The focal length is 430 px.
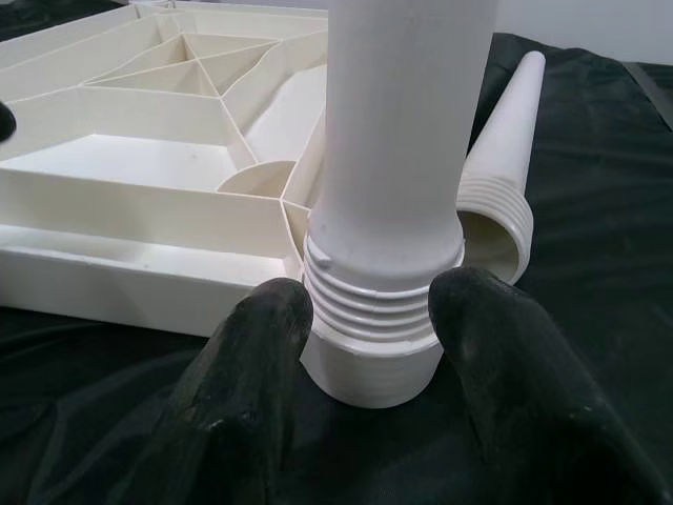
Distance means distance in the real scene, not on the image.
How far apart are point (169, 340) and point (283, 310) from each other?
95 mm

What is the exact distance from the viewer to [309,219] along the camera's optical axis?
0.424ft

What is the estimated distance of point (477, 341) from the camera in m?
0.08

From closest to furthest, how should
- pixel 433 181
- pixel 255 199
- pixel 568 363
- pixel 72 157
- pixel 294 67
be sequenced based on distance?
pixel 568 363 < pixel 433 181 < pixel 255 199 < pixel 72 157 < pixel 294 67

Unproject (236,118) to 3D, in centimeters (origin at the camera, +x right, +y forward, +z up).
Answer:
(-6.5, 28.1, 8.4)

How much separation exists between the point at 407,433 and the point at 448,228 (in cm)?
6.8

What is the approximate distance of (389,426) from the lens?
0.444ft

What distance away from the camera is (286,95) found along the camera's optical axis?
330 millimetres

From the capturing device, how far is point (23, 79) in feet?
0.99

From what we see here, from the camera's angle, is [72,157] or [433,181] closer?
[433,181]

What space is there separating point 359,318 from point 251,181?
0.10 meters

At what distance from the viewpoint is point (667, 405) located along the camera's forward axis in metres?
0.14

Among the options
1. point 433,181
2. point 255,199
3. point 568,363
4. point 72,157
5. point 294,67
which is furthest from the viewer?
point 294,67

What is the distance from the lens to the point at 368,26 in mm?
82

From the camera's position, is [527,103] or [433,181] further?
[527,103]

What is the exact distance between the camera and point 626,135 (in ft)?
1.01

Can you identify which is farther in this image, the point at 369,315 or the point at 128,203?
the point at 128,203

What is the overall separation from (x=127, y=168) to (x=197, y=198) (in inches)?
4.05

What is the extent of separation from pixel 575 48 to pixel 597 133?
232mm

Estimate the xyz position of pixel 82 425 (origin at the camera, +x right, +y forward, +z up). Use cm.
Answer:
(-7.9, 13.3, -5.6)

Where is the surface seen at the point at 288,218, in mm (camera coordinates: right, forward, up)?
(-19, 177, 12)

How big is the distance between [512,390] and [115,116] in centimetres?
30.2

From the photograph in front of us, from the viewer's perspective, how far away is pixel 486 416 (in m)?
0.07
